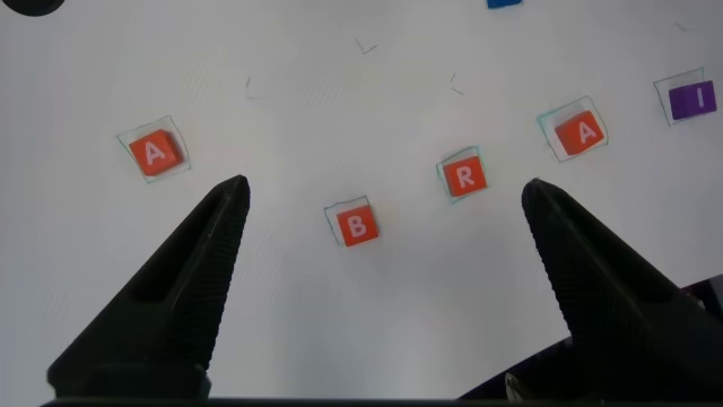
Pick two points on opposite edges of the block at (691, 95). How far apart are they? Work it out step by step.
True size: about 2.8 cm
Edges: (689, 84), (695, 114)
Apparent size = sqrt((695 - 689)^2 + (114 - 84)^2) = 31 px
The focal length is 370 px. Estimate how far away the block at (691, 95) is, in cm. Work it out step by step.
Depth = focal length * true size / apparent size = 370 * 2.8 / 31 = 33.4 cm
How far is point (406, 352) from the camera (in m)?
0.337
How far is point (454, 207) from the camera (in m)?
0.336
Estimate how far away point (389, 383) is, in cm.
33.7
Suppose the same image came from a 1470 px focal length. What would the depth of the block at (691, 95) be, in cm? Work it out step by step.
Depth = focal length * true size / apparent size = 1470 * 2.8 / 31 = 132.8 cm
